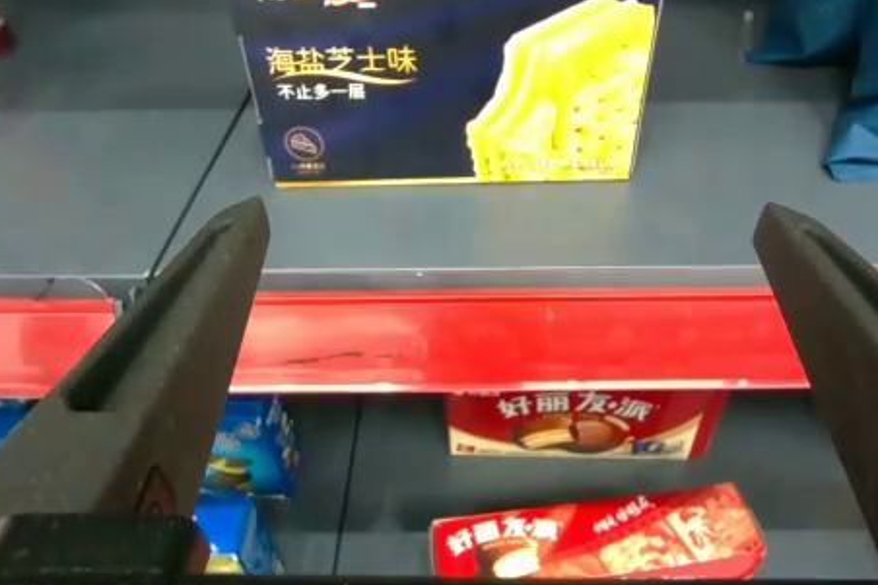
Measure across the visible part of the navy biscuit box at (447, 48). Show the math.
Physical size ≈ 17.0 cm
Edge pixels: (243, 52), (653, 45)
Size in the image = √((653 - 243)² + (52 - 45)²) = 410 px
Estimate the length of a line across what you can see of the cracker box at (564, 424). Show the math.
Physical size ≈ 25.4 cm
Edge pixels: (449, 424), (715, 424)
Size in the image = 715 - 449 = 266 px
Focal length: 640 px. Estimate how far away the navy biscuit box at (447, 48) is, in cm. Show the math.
Distance = focal length × physical size / size in the image = 640 × 17.0 / 410 = 26.5 cm
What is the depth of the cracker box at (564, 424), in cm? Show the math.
Distance = focal length × physical size / size in the image = 640 × 25.4 / 266 = 61.1 cm
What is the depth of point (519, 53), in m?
0.263
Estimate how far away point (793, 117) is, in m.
0.334
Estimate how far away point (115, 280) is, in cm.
24.2
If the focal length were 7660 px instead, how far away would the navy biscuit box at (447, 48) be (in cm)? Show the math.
Distance = focal length × physical size / size in the image = 7660 × 17.0 / 410 = 317.6 cm
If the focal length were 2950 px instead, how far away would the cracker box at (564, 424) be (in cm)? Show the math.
Distance = focal length × physical size / size in the image = 2950 × 25.4 / 266 = 281.7 cm
